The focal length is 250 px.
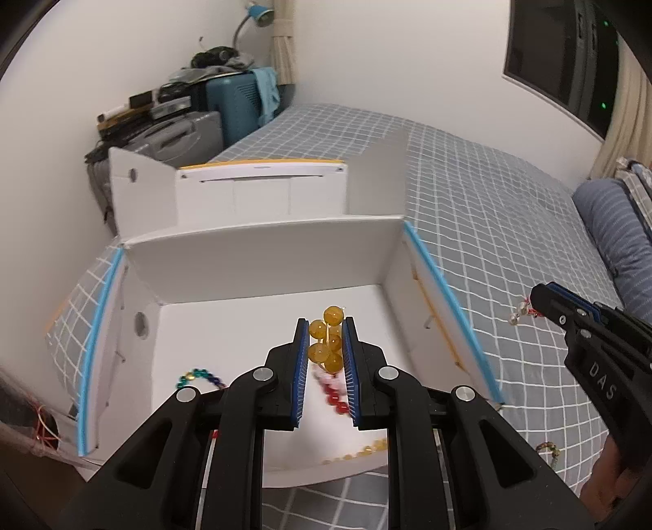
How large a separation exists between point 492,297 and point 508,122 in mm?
992

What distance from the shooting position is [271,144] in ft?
2.45

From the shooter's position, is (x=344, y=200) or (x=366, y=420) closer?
(x=366, y=420)

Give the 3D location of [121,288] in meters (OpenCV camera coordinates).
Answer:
(-0.213, 0.022, 0.199)

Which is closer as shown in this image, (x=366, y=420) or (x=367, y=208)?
(x=366, y=420)

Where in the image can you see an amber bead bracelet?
(326, 340)

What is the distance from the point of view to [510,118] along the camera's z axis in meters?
0.74

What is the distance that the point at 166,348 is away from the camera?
0.846 ft

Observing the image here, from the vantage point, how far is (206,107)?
0.69 m

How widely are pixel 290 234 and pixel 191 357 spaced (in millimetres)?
188

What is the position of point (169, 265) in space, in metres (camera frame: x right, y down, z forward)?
(-0.177, -0.003, 0.249)

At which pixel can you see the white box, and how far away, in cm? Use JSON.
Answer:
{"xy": [265, 261], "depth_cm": 28.0}

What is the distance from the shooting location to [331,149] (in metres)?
0.75

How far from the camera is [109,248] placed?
1.175ft

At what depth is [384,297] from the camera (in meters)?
0.34

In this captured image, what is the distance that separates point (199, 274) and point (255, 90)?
86.5 cm

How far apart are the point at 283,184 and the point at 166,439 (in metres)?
0.46

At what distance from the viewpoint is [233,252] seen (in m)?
0.26

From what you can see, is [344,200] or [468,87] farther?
[468,87]
